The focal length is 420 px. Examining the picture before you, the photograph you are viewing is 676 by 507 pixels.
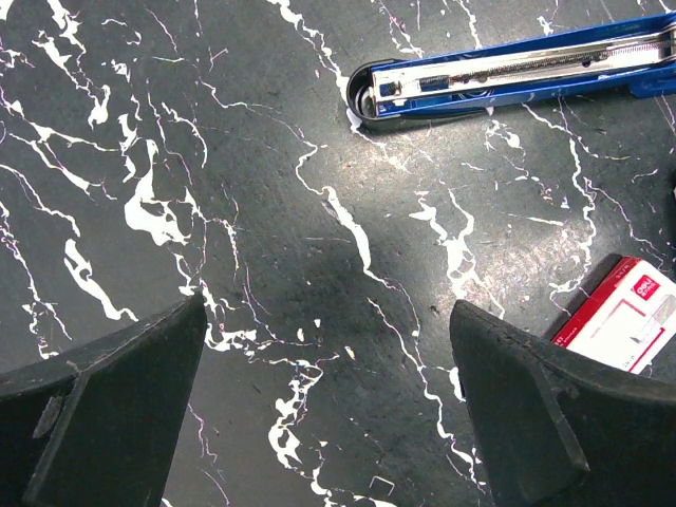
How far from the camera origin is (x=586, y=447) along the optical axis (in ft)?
0.226

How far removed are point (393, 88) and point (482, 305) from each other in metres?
0.120

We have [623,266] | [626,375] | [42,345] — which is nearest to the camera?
[626,375]

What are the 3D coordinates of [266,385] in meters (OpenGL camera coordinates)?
(-0.036, -0.073, -0.234)

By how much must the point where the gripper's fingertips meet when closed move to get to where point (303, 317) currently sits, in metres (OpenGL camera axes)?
(-0.013, -0.015, -0.078)

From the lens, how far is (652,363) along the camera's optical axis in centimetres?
21.6

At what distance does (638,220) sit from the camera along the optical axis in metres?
0.209

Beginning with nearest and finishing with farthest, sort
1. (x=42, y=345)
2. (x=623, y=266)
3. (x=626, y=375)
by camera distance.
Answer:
(x=626, y=375) < (x=623, y=266) < (x=42, y=345)

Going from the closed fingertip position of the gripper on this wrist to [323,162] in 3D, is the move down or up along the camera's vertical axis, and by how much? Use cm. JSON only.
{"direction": "up", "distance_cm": 6.8}

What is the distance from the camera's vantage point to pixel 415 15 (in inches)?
8.09

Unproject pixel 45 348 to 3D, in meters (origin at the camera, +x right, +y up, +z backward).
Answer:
(-0.168, -0.054, -0.241)

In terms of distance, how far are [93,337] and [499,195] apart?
0.239 metres

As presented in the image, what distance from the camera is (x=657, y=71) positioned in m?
0.178

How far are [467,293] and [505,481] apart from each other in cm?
12.7

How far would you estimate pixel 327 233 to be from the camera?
221 millimetres

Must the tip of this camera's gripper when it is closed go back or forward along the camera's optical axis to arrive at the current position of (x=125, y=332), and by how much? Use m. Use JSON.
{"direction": "back", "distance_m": 0.043}

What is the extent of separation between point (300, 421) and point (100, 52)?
0.230 metres

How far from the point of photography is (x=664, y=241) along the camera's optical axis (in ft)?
0.686

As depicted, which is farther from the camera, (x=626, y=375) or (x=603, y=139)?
(x=603, y=139)

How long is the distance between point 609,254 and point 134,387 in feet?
0.738

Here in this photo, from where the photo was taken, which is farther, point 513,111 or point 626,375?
point 513,111

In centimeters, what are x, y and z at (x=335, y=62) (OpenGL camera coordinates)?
(0.3, 9.9, -21.1)

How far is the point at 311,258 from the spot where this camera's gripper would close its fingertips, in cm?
7.7

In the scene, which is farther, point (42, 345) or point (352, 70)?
point (42, 345)

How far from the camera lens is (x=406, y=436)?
9.11 inches

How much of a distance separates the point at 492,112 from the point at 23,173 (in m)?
0.257

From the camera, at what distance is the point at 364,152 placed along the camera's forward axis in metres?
0.215
